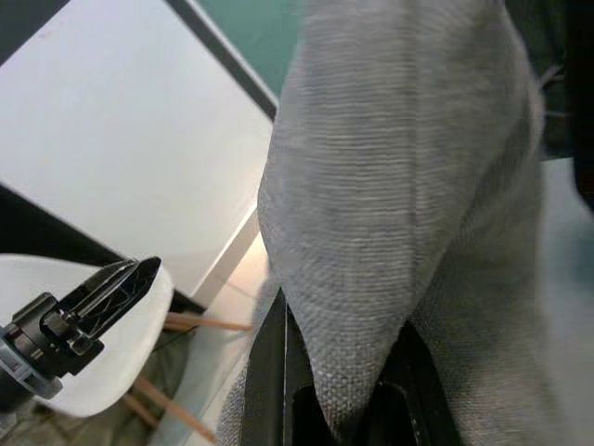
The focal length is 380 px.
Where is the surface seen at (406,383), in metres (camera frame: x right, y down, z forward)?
(0.019, 0.027, 0.062)

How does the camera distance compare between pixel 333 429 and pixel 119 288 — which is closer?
pixel 333 429

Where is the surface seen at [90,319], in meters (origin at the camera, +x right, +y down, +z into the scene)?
(-0.150, 0.075, 0.278)

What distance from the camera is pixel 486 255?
0.347 feet

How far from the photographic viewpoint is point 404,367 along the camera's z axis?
0.064m

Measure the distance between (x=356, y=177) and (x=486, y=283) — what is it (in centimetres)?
6.5

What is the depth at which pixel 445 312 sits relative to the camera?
97mm

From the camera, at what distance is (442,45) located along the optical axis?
63mm

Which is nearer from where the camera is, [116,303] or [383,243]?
[383,243]

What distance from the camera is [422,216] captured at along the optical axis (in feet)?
0.201

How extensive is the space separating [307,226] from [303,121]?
20 mm

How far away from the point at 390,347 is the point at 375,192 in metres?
0.026

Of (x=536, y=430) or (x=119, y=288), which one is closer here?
(x=536, y=430)

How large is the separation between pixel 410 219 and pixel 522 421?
6.1cm

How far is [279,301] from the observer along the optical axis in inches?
3.00

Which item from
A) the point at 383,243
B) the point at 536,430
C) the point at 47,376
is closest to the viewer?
the point at 383,243

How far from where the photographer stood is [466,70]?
2.53 inches

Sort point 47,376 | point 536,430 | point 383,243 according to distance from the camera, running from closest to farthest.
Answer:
1. point 383,243
2. point 536,430
3. point 47,376

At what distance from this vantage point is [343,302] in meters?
0.061

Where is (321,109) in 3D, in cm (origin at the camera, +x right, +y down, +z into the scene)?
(0.5, -1.9, 6.7)

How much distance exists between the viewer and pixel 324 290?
6.2 cm

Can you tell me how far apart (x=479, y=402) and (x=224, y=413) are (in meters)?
0.058

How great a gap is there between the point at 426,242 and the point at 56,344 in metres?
0.292
